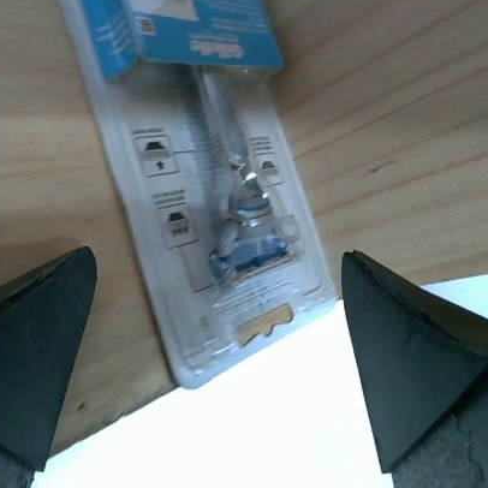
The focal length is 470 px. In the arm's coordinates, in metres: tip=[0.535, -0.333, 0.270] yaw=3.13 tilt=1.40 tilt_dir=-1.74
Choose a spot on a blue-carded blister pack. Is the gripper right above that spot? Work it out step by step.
Blue-carded blister pack: pixel (178, 52)
Spot straight below the gripper: (164, 280)
Offset right in the picture ≈ -0.016 m (as if seen from straight overhead; perspective puts the point's pixel right of the landing spot)
Offset up in the picture ≈ 0.083 m
Picture right, in the arm's axes = (cos(yaw), sin(yaw)) = (cos(3.13), sin(3.13)) = (-1.000, 0.012)
Picture up, in the arm's axes = (-sin(yaw), cos(yaw)) = (-0.012, -1.000)
Move = offset right × picture right + offset up × picture up = -0.016 × (-1.000, 0.012) + 0.083 × (-0.012, -1.000) = (0.015, -0.083) m
Target = tip + move = (0.535, -0.333) + (0.015, -0.083) = (0.550, -0.416) m
Distance to move = √(0.015² + (-0.083)²) = 0.084 m
Lined up (within 0.02 m)? 0.084 ≥ 0.02, so no
